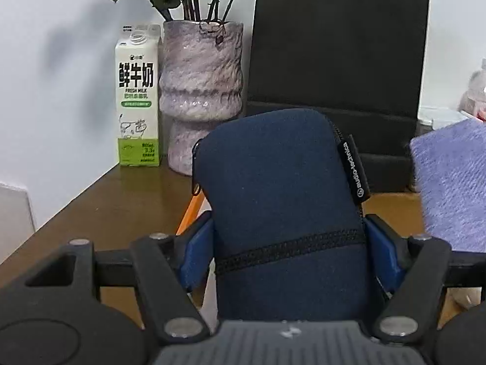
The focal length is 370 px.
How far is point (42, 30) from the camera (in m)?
0.637
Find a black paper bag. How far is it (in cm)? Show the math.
Pixel: (337, 44)
Edge pixels: (249, 67), (420, 85)
Apparent size = √((420 - 249)² + (85 - 67)²) = 172 px
Real size ≈ 25.1 cm
Depth = focal length × real size / apparent size = 370 × 25.1 / 172 = 54.0 cm
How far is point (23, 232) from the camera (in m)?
0.767
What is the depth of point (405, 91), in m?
0.519
